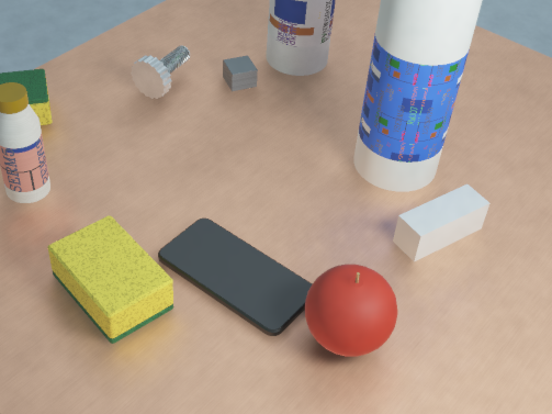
1. Find the distance between the phone located at [237, 276] and the block located at [440, 222].
a. 30.0 centimeters
b. 19.6 centimeters
b.
2. Which one's nearer, the bolt located at [158, 71] or the phone located at [237, 276]?
a. the bolt
b. the phone
b.
3. Estimate the distance between the camera and the block located at [440, 222].
a. 76.5 centimeters
b. 36.5 centimeters
c. 160.6 centimeters
a.
